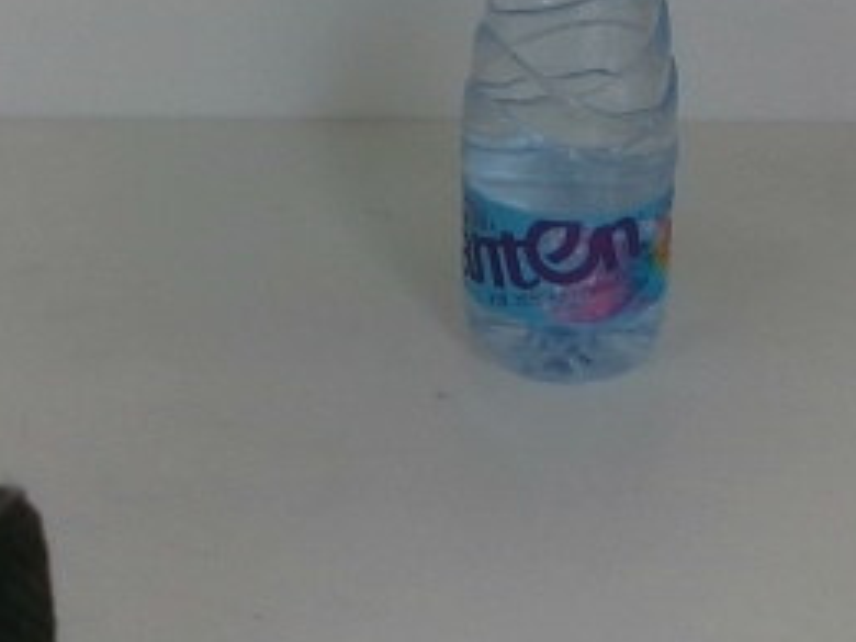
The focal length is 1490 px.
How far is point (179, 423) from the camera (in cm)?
44.5
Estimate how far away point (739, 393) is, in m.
0.455
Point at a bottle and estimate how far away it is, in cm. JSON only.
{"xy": [567, 93], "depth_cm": 42.4}
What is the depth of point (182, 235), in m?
0.557
